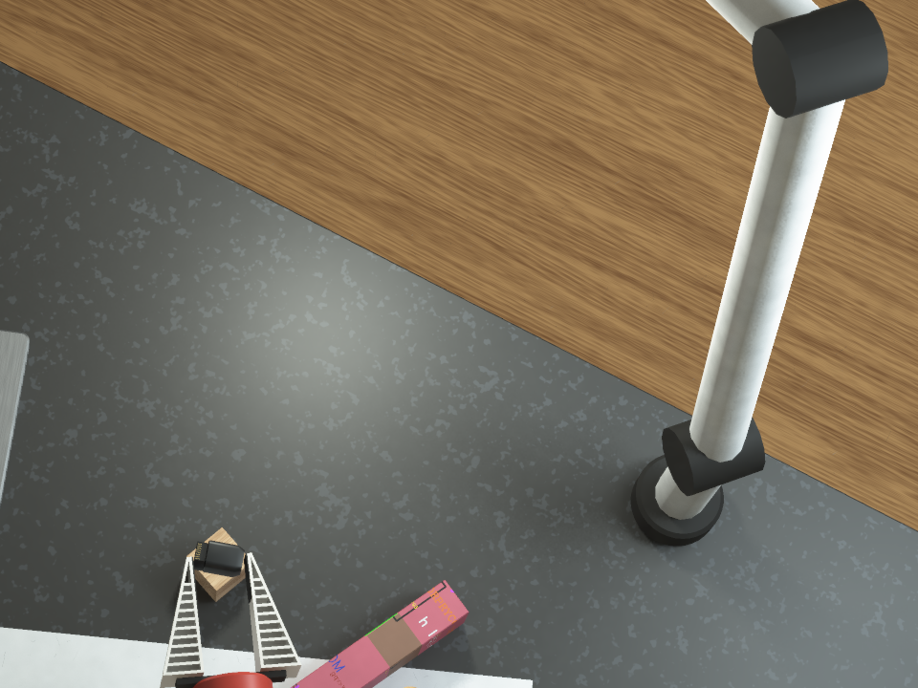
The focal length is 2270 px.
### How far is the plug located at <219, 558> from the spot at pixel <349, 660>, in feet?
0.8

### Between the spot at pixel <710, 504> and the spot at pixel <305, 451>, how far is it, in feet?
1.3

### Kindly provide the distance between the spot at pixel <106, 431> and the spot at pixel <447, 634>. (Unit: feet)
1.3

### distance camera the spot at pixel <710, 504>
(Unit: feet)
7.3

### In this picture, how far from the camera is the plug located at <219, 558>, in feet?
6.3

### What distance is there between the spot at pixel <13, 376> and the spot at pixel <900, 276>, in feet?
5.1

### the depth at the spot at pixel <349, 660>, in feet?
6.9

### In this picture, how far from the camera is the spot at pixel <447, 634>, in feet?
7.1

